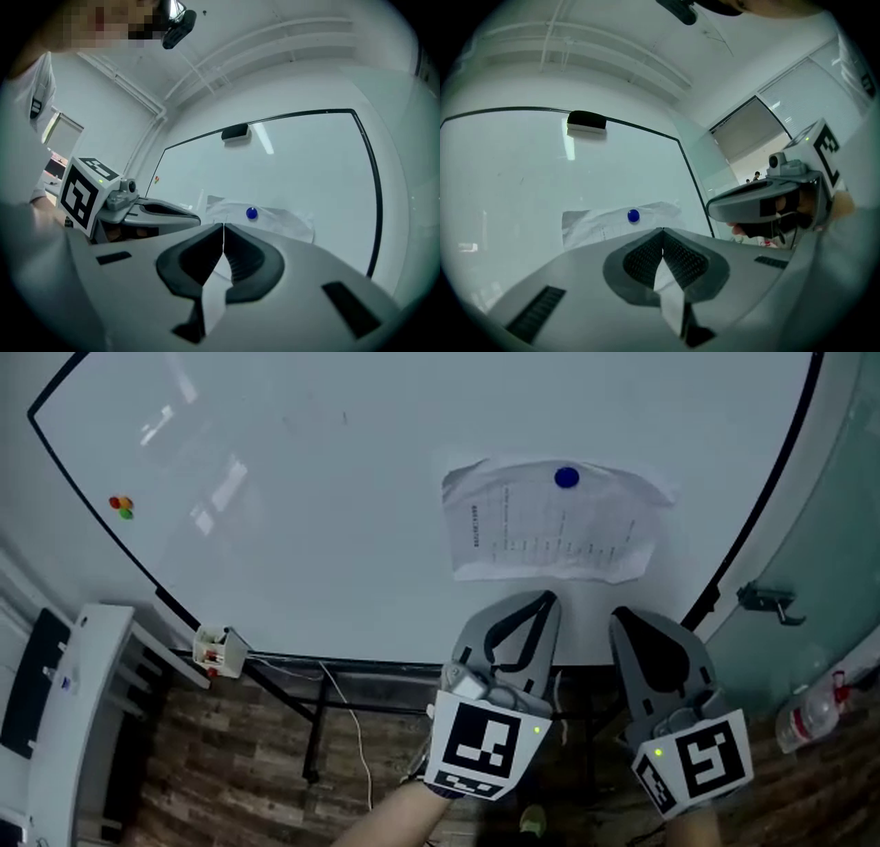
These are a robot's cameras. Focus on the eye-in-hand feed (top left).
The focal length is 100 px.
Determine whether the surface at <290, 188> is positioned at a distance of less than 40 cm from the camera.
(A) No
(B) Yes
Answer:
B
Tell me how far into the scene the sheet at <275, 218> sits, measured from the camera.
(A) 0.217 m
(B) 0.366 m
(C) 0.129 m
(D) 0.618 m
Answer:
A
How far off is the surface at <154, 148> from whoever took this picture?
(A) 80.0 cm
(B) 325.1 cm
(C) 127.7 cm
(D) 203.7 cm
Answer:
D
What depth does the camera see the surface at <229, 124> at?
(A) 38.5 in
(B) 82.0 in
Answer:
A
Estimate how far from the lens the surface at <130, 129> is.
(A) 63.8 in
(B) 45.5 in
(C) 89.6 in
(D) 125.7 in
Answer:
A
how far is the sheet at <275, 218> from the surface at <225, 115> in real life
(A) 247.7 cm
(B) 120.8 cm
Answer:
B
